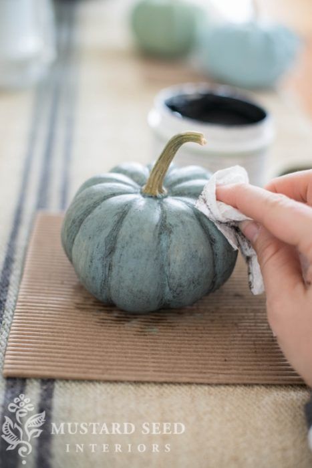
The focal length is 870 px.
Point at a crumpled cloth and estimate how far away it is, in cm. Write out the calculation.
Pixel: (230, 220)
Edges: (214, 174), (257, 293)
Size in the image = √((257 − 214)² + (293 − 174)²) = 127 px
True size ≈ 8.7 cm
Depth = focal length × true size / size in the image = 870 × 8.7 / 127 = 59.6 cm
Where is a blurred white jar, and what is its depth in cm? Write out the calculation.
Pixel: (218, 126)
Edges: (153, 103), (267, 149)
Size in the image = √((267 − 153)² + (149 − 103)²) = 123 px
True size ≈ 11.0 cm
Depth = focal length × true size / size in the image = 870 × 11.0 / 123 = 77.8 cm
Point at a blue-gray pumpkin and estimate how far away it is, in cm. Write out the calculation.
Pixel: (147, 235)
Edges: (72, 201), (230, 273)
Size in the image = √((230 − 72)² + (273 − 201)²) = 174 px
True size ≈ 11.8 cm
Depth = focal length × true size / size in the image = 870 × 11.8 / 174 = 59.0 cm
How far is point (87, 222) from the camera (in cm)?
59.6
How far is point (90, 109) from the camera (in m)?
1.044
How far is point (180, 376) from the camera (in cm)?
55.6
